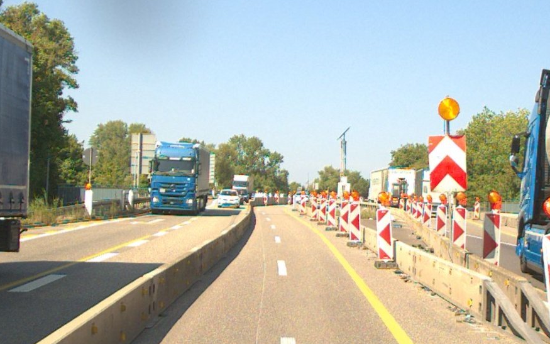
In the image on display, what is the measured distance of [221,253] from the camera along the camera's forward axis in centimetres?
2249

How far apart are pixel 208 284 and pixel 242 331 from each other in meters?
5.78

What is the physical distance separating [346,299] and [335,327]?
10.6ft

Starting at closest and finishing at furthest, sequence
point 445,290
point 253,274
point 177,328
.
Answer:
point 177,328, point 445,290, point 253,274

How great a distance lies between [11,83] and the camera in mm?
17312

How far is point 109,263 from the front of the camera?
21.2 meters

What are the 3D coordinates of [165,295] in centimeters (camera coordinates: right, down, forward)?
(-136, 145, 1259)

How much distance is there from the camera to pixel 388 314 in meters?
12.9

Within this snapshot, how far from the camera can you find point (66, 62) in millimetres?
53918

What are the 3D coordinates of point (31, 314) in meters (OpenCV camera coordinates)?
(-2.99, 1.67, 12.58)

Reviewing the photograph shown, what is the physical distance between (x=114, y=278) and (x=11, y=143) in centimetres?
279

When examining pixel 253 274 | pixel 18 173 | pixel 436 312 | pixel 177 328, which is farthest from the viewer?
pixel 253 274

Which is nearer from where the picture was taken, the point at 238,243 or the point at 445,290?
the point at 445,290

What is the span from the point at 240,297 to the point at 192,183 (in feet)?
142

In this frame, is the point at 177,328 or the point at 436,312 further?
the point at 436,312

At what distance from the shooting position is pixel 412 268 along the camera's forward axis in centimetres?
1861

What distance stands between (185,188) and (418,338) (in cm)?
4728

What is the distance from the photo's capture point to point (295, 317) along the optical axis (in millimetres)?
12459

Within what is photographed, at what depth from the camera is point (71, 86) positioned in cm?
5270

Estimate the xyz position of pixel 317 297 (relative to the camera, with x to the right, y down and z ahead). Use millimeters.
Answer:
(632, 1765, 14931)

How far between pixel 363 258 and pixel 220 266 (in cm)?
468

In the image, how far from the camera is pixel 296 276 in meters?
18.6

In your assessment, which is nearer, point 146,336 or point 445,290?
point 146,336
